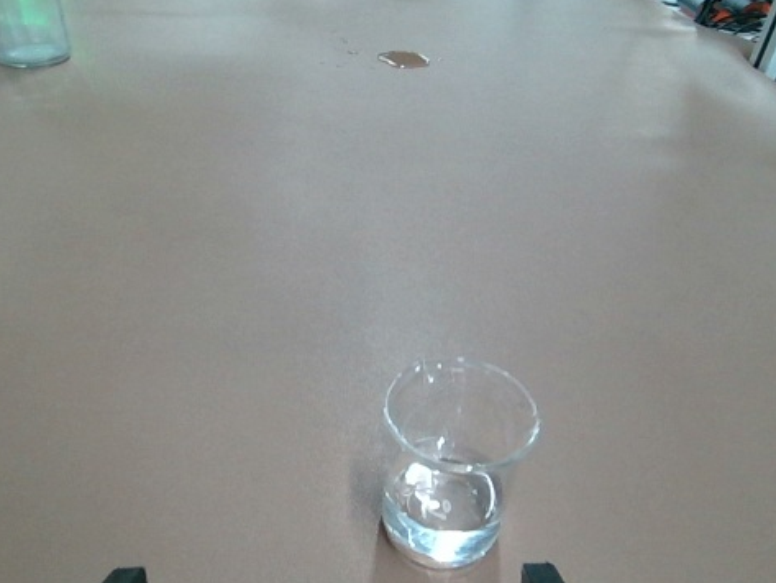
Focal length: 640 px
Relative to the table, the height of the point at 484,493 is 2.8 centimetres.
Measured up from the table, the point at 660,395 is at 0.0 centimetres.
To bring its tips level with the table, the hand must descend 5.3 centimetres.
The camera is 20.5 centimetres above the table.
